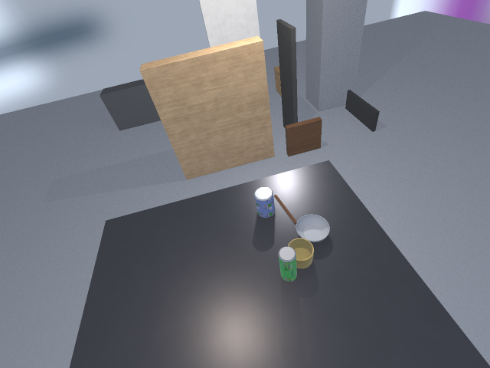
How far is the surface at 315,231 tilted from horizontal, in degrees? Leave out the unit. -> 1
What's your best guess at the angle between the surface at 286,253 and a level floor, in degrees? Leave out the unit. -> 0
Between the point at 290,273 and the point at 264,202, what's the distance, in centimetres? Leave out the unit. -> 28.3
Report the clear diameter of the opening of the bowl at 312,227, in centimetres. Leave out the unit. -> 11.7
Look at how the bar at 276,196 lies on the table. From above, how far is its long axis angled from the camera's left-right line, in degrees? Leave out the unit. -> 67
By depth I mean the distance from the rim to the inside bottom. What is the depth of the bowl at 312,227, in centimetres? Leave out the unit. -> 3.3
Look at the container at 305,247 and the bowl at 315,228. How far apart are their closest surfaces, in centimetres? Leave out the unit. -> 1.4
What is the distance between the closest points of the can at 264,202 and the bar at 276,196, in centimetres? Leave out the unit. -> 3.1
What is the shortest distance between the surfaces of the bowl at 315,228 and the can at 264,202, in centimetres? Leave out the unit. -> 11.2
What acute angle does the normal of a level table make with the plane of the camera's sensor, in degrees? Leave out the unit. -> 43
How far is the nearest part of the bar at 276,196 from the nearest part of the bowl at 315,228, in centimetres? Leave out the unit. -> 2.3
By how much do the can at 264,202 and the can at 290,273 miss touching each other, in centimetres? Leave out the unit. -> 22.7
